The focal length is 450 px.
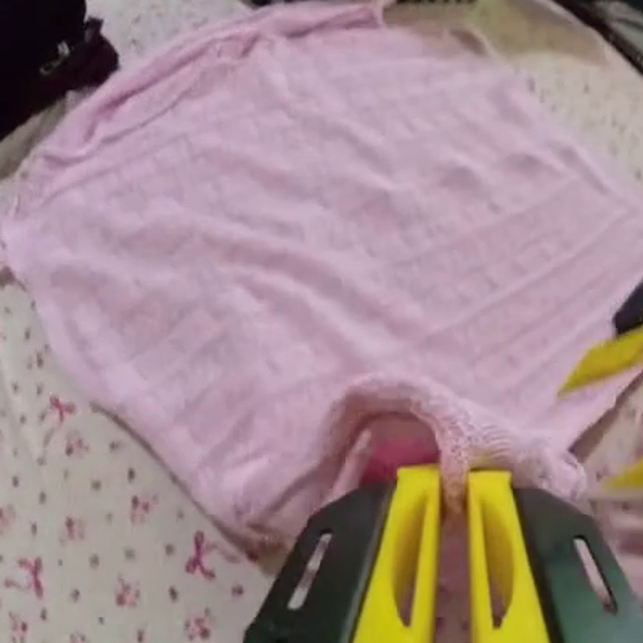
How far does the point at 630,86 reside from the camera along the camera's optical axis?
697 mm

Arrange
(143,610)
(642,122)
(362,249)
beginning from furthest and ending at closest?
1. (642,122)
2. (362,249)
3. (143,610)

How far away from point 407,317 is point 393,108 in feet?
0.96

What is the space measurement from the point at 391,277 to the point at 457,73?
0.39 m

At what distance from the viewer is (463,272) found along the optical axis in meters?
0.41

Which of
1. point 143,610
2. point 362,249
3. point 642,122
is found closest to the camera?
point 143,610

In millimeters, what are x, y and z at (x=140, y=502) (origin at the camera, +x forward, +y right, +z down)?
(308, -137, 119)

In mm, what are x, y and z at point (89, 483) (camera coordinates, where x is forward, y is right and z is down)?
(314, -180, 104)

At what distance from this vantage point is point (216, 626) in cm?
26.3

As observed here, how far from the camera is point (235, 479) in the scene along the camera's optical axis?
305 mm

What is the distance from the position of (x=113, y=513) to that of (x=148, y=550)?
3.9cm

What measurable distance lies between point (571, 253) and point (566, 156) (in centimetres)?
16.7

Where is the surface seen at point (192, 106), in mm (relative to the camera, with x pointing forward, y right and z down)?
(519, -157, -251)

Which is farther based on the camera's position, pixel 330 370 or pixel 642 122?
pixel 642 122

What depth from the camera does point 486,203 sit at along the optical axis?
0.46 metres

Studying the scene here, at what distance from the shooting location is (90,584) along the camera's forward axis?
0.28 meters

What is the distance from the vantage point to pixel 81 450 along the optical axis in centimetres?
32.7

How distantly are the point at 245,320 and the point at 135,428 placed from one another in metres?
0.12

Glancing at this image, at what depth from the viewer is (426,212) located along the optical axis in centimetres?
44.3

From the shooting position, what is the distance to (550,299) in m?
0.41

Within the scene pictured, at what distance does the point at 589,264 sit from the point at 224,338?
370 mm

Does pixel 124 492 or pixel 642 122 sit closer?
pixel 124 492
